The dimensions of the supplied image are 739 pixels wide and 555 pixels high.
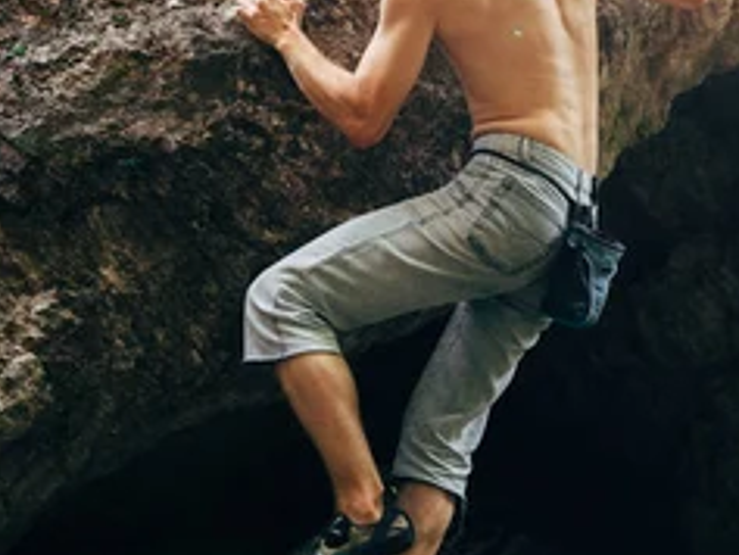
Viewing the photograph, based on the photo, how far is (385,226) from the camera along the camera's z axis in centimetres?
314

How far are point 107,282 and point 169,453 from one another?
9.20ft

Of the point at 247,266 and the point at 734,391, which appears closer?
the point at 247,266

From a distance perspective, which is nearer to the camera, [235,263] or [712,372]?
[235,263]

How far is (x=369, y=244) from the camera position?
3.10 metres

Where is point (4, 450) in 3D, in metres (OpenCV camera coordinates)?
(-0.92, 0.44, 3.23)

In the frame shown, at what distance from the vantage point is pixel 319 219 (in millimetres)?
3350

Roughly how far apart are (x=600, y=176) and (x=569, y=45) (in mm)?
594

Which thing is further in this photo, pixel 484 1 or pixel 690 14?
pixel 690 14

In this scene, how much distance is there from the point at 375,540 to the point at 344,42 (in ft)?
4.31

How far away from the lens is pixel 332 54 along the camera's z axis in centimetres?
331

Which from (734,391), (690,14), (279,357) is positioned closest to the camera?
(279,357)

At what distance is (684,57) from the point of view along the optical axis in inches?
160

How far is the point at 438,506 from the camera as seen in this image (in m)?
3.30

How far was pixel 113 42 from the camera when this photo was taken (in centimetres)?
320

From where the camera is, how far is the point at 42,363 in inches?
126

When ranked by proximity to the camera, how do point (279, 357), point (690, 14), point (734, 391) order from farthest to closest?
point (734, 391)
point (690, 14)
point (279, 357)

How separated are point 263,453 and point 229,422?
0.28 meters

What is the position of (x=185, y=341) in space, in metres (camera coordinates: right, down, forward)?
(-0.49, 0.17, 3.35)

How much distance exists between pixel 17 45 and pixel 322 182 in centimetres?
86

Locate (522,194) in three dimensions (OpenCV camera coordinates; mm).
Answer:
(397, -214, 3159)

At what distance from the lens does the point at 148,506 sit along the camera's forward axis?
5812 mm

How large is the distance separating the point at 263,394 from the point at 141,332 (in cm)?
46
